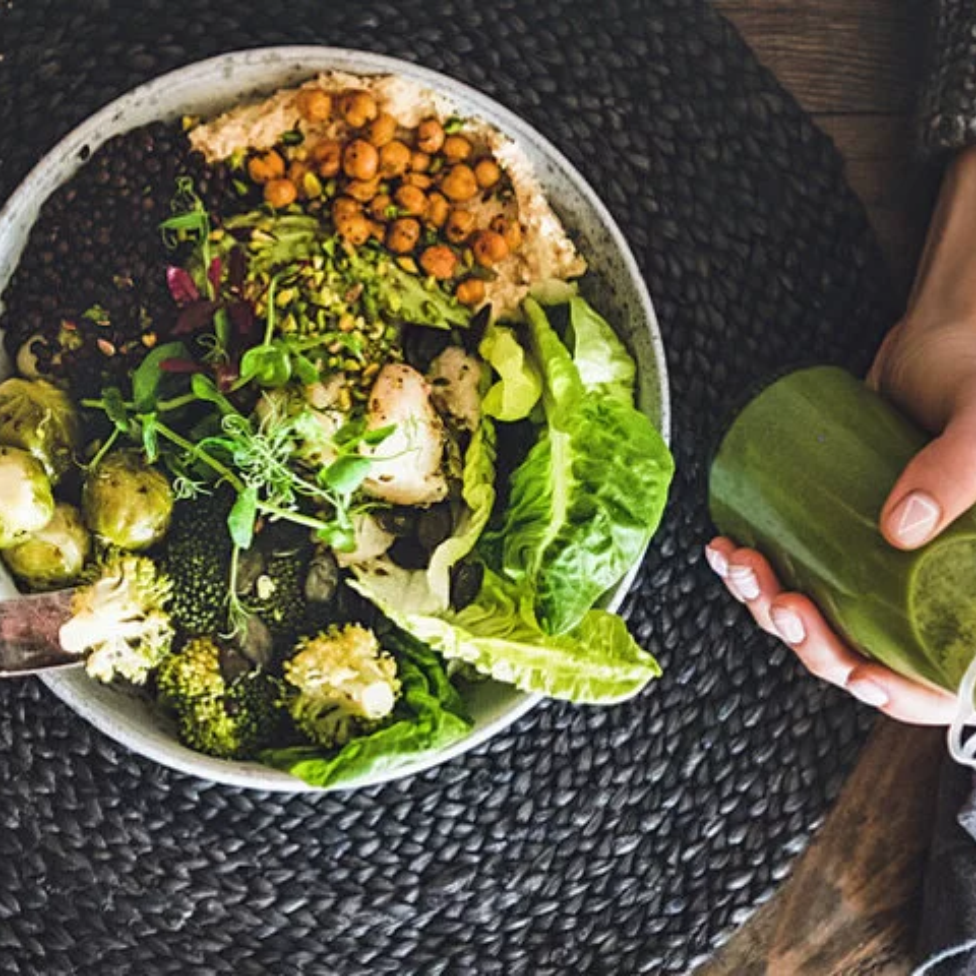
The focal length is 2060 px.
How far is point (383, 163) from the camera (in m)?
0.626
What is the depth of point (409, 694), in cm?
63.6
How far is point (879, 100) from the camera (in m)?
0.705
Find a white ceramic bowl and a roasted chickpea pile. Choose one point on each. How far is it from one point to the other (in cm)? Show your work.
White ceramic bowl: at (210, 100), depth ≈ 63.9 cm
Roasted chickpea pile: at (393, 186), depth ≈ 63.2 cm
Gap in the image plane ≈ 6.3 cm
Depth gap = 63.9 − 63.2 = 0.7 cm
Straight-line distance = √(gap in the image plane² + depth gap²) = √(6.3² + 0.7²) = 6.3 cm
